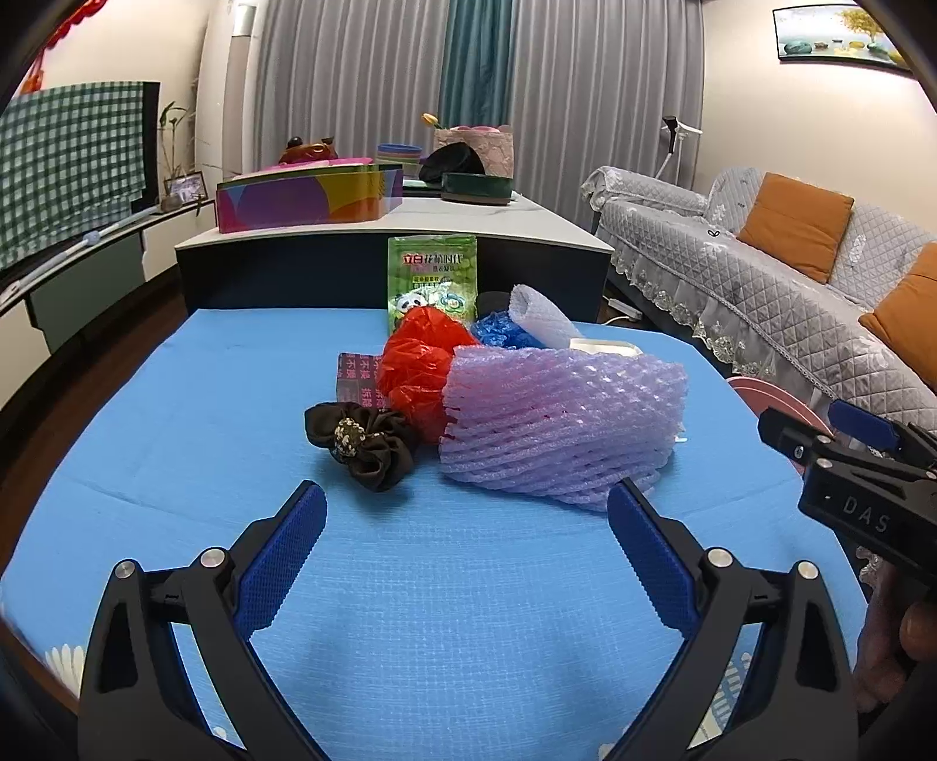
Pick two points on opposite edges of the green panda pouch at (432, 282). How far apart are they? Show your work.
Real size ~ 9.7 cm
Endpoints: (388, 284), (476, 282)
Apparent size = sqrt((476 - 388)**2 + (284 - 282)**2) = 88 px
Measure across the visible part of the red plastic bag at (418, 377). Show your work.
Real size ~ 6.3 cm
Endpoints: (404, 414), (443, 314)
Apparent size = sqrt((443 - 404)**2 + (414 - 314)**2) = 107 px
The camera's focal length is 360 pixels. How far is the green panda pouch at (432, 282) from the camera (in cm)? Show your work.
Depth = focal length * real size / apparent size = 360 * 9.7 / 88 = 39.7 cm
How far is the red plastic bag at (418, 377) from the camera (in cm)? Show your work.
Depth = focal length * real size / apparent size = 360 * 6.3 / 107 = 21.2 cm
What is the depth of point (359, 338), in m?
0.358
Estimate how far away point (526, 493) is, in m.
0.211
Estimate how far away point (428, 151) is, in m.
1.814
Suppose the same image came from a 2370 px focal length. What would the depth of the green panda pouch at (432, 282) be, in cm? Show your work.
Depth = focal length * real size / apparent size = 2370 * 9.7 / 88 = 261.2 cm
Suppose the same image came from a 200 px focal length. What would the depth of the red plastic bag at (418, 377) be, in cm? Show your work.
Depth = focal length * real size / apparent size = 200 * 6.3 / 107 = 11.8 cm
